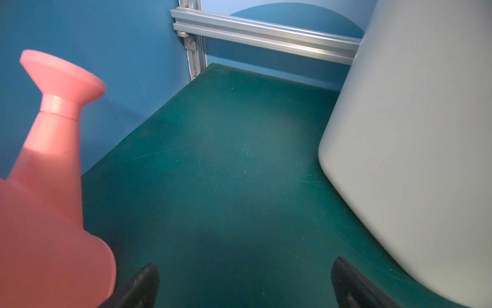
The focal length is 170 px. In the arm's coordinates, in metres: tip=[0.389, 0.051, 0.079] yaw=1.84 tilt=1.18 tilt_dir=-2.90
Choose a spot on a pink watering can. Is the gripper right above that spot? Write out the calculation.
Pink watering can: at (57, 263)
Going straight down, the gripper lands at: (235, 287)
Error right in the image ≈ -0.101 m
Error up in the image ≈ 0.002 m
Image right, in the arm's axes = (cos(yaw), sin(yaw)) = (cos(1.84), sin(1.84)) = (-0.266, 0.964)
Image up, in the arm's axes = (-sin(yaw), cos(yaw)) = (-0.964, -0.266)
Move = error right * image right + error up * image up = -0.101 * (-0.266, 0.964) + 0.002 * (-0.964, -0.266) = (0.025, -0.098) m
Goal = tip + move = (0.389, 0.051) + (0.025, -0.098) = (0.414, -0.047) m
Distance to move = sqrt(0.025^2 + (-0.098)^2) = 0.101 m
Lined up (within 0.02 m)? 0.101 >= 0.02, so no
